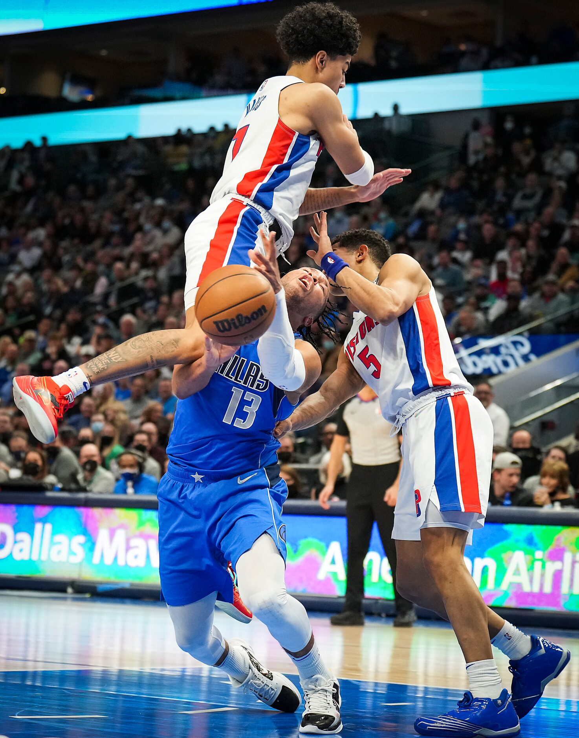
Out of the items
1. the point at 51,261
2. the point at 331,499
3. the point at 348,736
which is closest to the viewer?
the point at 348,736

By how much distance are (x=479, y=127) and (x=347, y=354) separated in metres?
14.8

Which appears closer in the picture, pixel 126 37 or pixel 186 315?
pixel 186 315

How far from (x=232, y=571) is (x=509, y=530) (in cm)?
504

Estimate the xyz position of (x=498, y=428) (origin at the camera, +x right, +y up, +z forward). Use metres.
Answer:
(2.40, -0.68, 11.05)

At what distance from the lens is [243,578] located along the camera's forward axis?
408 cm

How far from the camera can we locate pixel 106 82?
87.2 feet

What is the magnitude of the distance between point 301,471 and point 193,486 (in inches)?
296

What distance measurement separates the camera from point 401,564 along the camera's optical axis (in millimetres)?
4730

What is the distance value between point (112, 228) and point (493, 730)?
18162mm

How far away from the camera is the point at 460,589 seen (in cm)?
429

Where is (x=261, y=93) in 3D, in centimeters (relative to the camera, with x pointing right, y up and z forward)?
(-14, 142, 496)

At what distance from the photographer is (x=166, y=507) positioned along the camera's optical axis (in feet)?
14.7

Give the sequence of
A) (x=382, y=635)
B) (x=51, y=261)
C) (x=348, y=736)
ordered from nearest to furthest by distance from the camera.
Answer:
(x=348, y=736) → (x=382, y=635) → (x=51, y=261)

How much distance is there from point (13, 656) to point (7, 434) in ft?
24.8

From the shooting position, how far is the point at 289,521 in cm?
993

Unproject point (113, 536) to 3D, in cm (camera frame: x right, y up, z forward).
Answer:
(-191, -182, 1043)

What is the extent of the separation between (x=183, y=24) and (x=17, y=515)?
13.9 meters

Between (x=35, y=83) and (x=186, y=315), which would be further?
(x=35, y=83)

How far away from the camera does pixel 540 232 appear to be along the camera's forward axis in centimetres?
1542

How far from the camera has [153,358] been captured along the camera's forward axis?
13.9ft

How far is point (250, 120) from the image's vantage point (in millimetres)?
4867
